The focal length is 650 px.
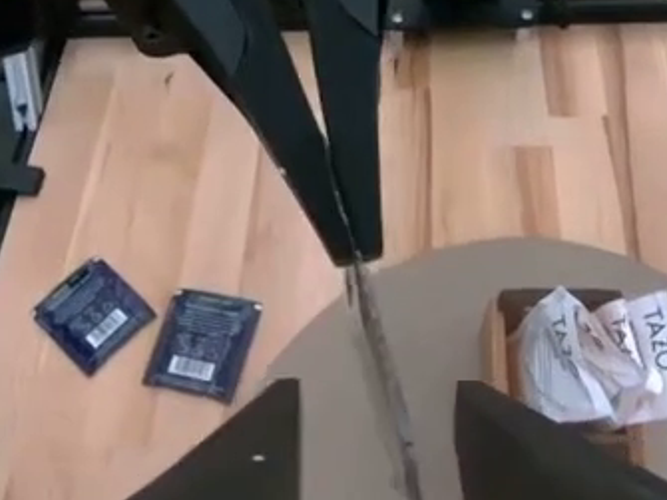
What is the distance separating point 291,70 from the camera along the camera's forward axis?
0.115 m

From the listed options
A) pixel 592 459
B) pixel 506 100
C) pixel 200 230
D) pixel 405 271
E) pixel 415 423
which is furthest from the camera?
pixel 506 100

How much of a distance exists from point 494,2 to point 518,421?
1.770ft

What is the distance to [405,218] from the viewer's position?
48.7 centimetres

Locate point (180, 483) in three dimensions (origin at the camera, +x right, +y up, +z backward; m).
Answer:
(-0.016, -0.025, -0.066)

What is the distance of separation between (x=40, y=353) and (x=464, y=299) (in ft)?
0.998

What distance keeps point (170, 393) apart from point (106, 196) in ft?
0.596

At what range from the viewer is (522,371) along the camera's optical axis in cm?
37.5

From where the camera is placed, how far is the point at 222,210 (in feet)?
1.659

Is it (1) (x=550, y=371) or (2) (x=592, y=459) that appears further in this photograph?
(1) (x=550, y=371)

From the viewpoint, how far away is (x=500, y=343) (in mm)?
376

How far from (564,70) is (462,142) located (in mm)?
113

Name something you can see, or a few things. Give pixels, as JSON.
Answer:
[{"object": "edge-on packet", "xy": [387, 397]}]

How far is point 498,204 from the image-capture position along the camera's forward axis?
48.7 centimetres

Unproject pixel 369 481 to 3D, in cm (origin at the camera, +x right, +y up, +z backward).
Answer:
(2.2, -14.4, -39.3)

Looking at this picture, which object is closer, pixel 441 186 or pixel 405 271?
pixel 405 271

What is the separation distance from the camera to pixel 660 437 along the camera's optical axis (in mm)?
391

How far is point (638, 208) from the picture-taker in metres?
0.476
